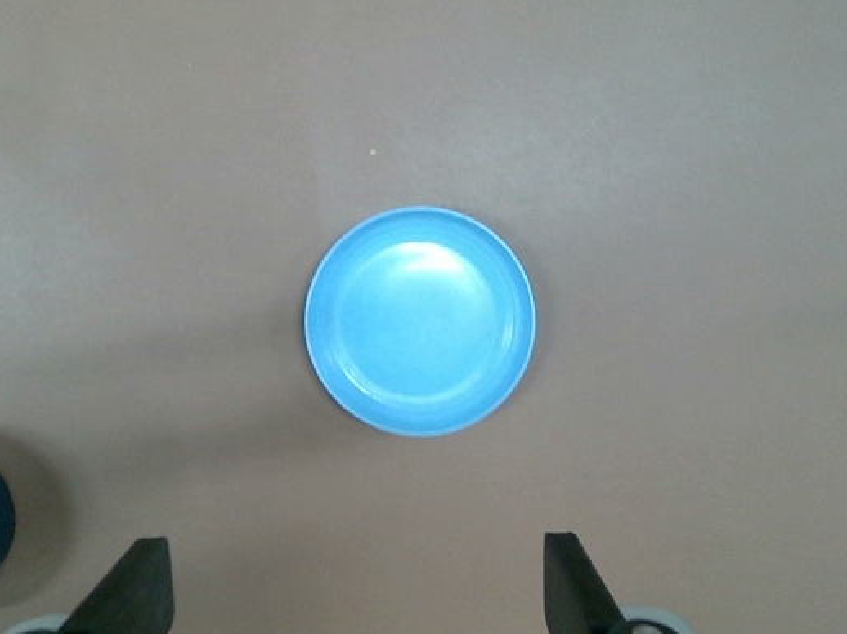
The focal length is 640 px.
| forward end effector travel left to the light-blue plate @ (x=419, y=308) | 15.6 in. |
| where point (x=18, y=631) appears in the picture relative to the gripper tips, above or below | Below. |
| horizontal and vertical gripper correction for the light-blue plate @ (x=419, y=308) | Right 1.2 in / up 0.8 in. |
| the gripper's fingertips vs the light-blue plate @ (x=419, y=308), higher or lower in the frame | Lower. |
